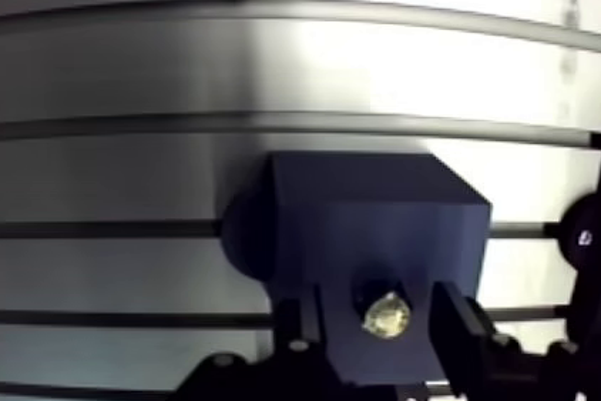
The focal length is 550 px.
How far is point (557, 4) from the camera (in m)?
0.214
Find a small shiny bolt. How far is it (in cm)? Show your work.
Pixel: (386, 317)
Edges: (372, 333), (404, 301)
Apparent size = sqrt((404 - 372)^2 + (333 - 301)^2) = 45 px
True size: about 1.5 cm
Depth = focal length * true size / apparent size = 550 * 1.5 / 45 = 18.3 cm
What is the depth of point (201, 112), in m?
0.230
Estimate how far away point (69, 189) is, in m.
0.240
